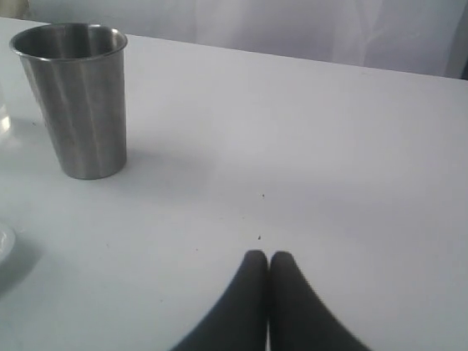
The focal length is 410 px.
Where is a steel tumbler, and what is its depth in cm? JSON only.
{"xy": [77, 100], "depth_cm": 33.8}
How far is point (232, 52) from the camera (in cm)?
71.4
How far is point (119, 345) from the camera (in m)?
0.267
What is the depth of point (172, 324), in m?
0.282
